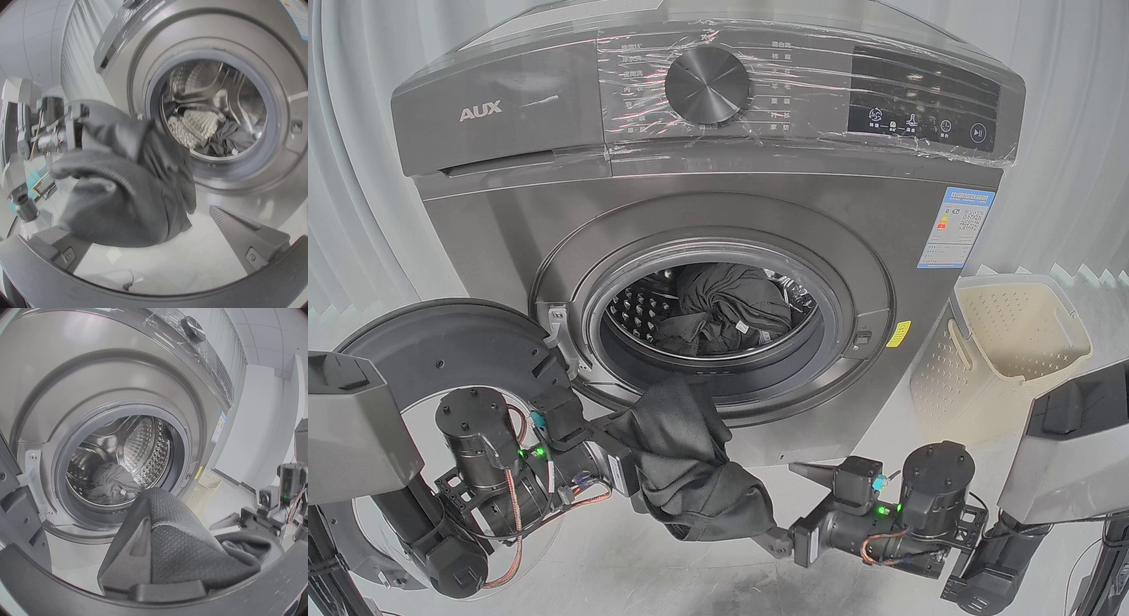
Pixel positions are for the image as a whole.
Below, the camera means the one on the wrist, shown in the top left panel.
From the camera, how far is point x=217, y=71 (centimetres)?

~29.6 centimetres.

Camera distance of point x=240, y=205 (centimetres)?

~24.1 centimetres.

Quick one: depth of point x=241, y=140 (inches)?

~12.7 inches.

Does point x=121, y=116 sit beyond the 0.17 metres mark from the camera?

Yes.

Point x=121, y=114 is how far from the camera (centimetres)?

~31.0 centimetres.

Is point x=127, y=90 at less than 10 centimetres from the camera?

No.

